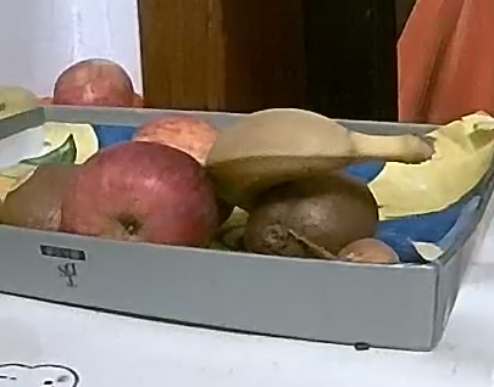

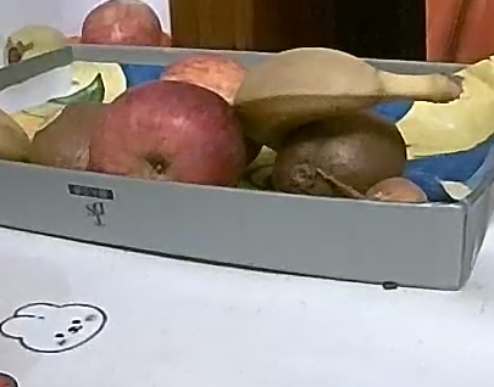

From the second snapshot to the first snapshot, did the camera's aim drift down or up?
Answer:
Up.
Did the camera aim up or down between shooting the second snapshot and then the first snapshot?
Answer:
Up.
